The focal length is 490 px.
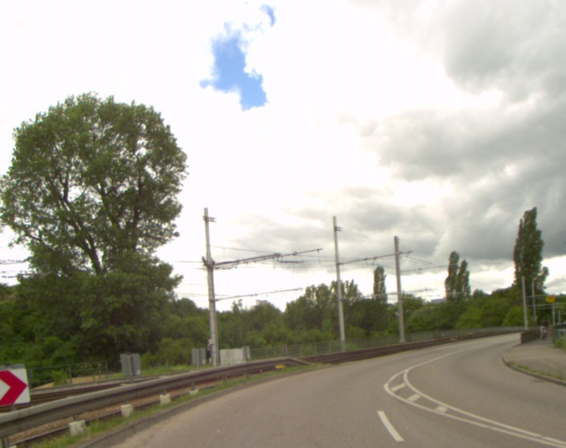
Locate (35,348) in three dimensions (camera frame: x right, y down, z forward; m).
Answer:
(-20.88, 10.06, 38.78)

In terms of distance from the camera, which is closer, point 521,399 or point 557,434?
point 557,434

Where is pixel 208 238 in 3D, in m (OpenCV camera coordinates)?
(-5.37, 1.07, 35.27)

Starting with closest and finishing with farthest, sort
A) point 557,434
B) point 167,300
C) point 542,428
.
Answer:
1. point 557,434
2. point 542,428
3. point 167,300

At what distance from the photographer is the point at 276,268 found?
32.7 metres

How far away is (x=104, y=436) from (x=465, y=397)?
8.97 meters

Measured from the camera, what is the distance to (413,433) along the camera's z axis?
25.5ft

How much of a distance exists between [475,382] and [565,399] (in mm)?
4047

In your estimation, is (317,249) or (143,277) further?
(143,277)

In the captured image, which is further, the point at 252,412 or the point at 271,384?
the point at 271,384

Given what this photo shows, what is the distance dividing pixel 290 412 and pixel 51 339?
34219 mm

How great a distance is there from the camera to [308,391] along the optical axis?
47.0 ft

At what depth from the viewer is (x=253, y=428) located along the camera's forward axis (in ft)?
28.0

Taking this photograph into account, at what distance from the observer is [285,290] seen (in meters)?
31.4

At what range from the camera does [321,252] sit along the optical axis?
103 ft

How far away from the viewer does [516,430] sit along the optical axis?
8030 mm

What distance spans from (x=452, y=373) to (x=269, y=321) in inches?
1482

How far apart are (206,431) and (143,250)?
38.8m

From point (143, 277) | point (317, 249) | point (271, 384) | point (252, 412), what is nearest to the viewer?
point (252, 412)

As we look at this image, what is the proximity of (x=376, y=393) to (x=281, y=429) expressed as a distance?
5.70m

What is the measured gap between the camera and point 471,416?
31.2 ft

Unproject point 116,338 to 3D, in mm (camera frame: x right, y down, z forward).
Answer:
(-15846, 10526, 44555)

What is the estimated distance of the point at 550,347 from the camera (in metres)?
31.2
